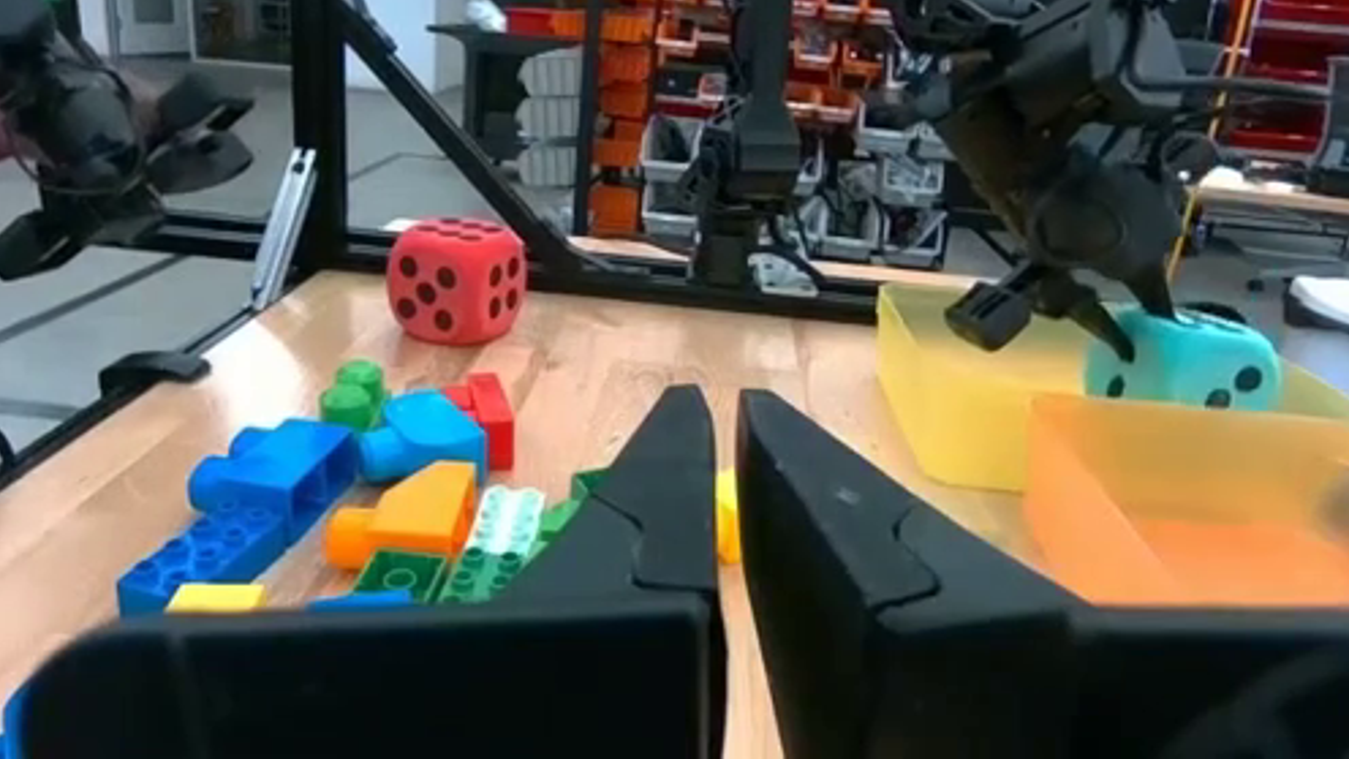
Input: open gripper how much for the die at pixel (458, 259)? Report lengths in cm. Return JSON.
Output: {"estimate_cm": 10.2}
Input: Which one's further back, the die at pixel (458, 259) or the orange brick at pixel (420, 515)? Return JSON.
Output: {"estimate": "die"}
